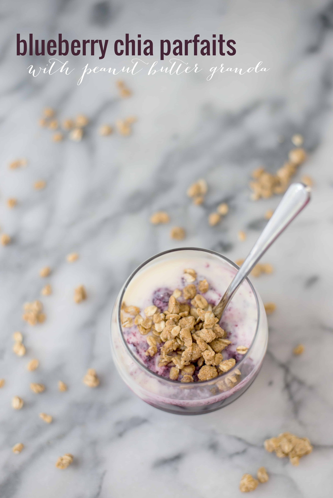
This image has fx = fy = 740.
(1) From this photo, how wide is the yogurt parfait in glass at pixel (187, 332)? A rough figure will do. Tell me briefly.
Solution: Close to 9cm.
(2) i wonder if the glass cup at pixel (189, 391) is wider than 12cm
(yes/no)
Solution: no
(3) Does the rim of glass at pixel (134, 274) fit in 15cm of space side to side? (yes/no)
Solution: yes
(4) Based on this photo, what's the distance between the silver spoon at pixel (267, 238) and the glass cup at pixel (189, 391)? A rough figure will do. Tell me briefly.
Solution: approx 10cm
